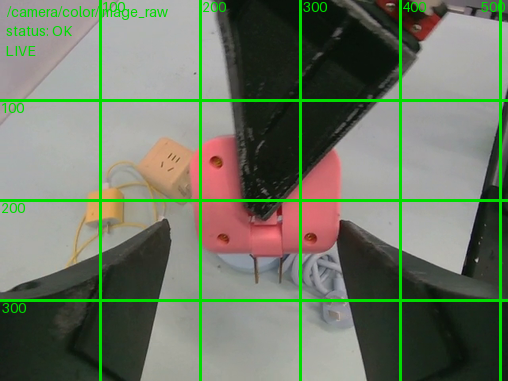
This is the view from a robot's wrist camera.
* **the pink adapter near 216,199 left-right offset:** 0.016m left
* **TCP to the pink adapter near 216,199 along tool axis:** 0.005m
